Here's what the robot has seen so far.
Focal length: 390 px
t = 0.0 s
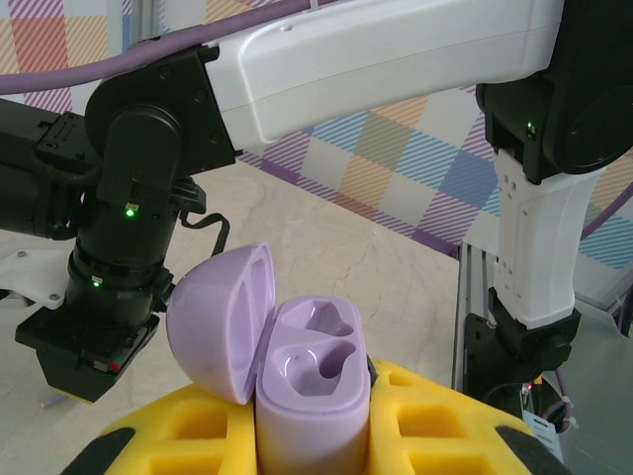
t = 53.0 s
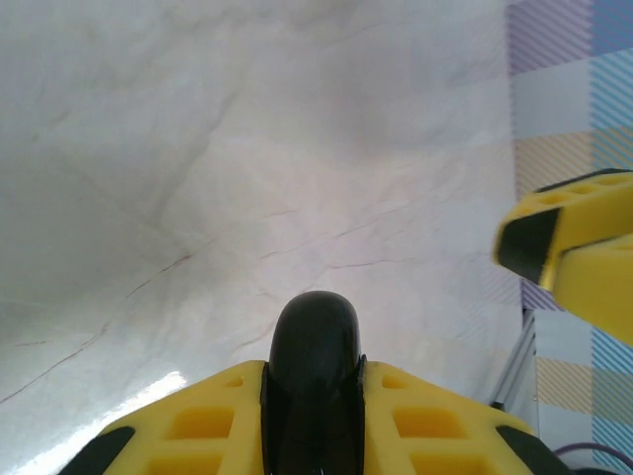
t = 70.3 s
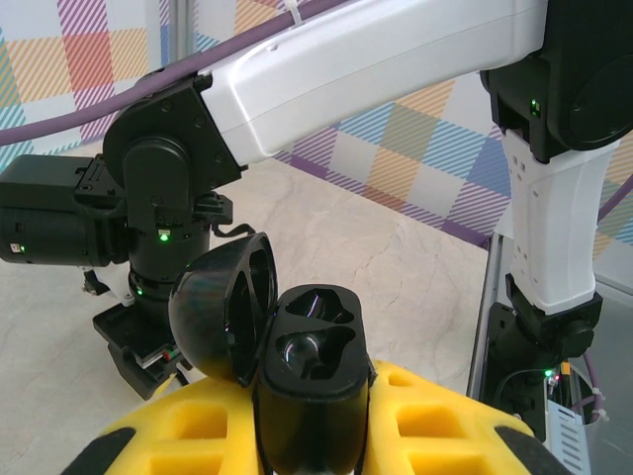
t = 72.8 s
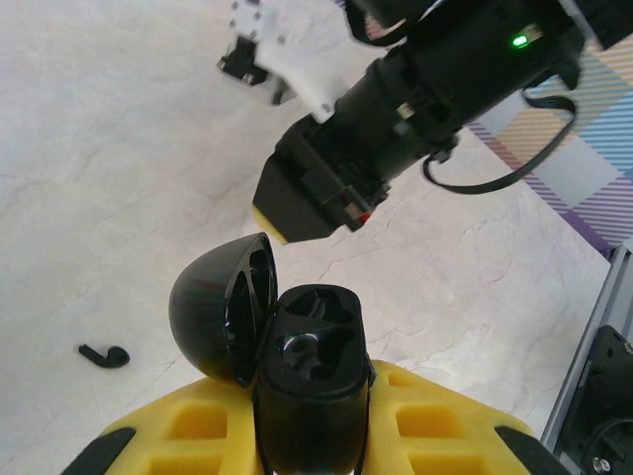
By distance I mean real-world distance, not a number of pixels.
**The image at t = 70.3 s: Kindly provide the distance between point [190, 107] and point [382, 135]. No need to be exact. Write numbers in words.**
sixty centimetres

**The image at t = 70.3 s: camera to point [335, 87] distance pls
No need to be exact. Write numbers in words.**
twenty-one centimetres

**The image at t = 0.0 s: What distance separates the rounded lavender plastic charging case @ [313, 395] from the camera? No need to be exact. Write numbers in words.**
seven centimetres

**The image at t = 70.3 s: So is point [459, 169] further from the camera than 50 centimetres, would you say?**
yes

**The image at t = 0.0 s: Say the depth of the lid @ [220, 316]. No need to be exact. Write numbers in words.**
seven centimetres

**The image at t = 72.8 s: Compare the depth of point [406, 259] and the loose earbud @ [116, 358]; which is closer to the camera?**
the loose earbud @ [116, 358]

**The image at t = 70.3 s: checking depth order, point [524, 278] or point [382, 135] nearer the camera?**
point [524, 278]

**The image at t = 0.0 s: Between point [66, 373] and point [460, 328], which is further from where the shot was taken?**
point [460, 328]

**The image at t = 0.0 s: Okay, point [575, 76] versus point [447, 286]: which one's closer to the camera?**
point [575, 76]

